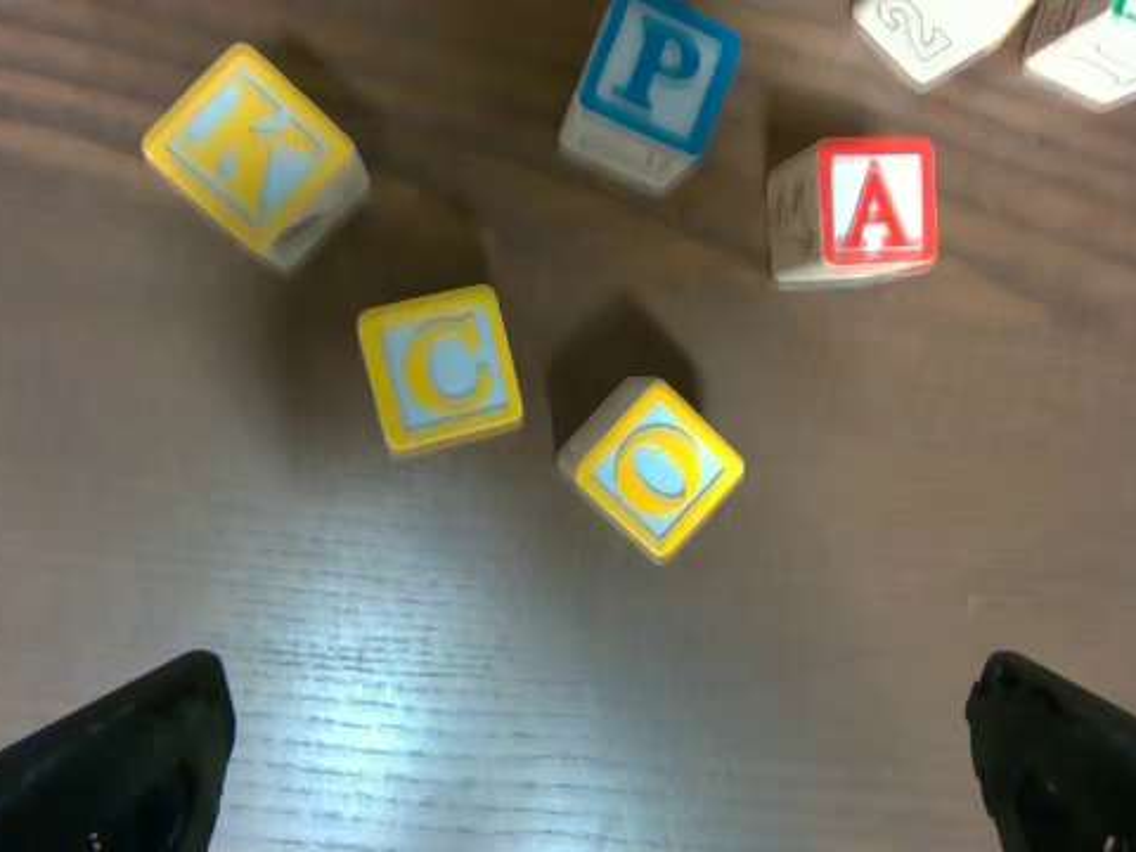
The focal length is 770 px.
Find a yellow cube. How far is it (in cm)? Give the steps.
Location: (439, 363)
Endpoints: (423, 298), (458, 443)
Span in the image = √((458 - 423)² + (443 - 298)²) = 149 px
Physical span ≈ 3.1 cm
Depth = focal length × physical span / span in the image = 770 × 3.1 / 149 = 16.0 cm
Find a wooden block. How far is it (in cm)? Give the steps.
Location: (654, 84)
Endpoints: (587, 67), (717, 118)
Span in the image = √((717 - 587)² + (118 - 67)²) = 140 px
Physical span ≈ 3.0 cm
Depth = focal length × physical span / span in the image = 770 × 3.0 / 140 = 16.5 cm
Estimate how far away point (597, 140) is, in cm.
17.7
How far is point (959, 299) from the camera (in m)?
0.216
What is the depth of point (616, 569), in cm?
20.4
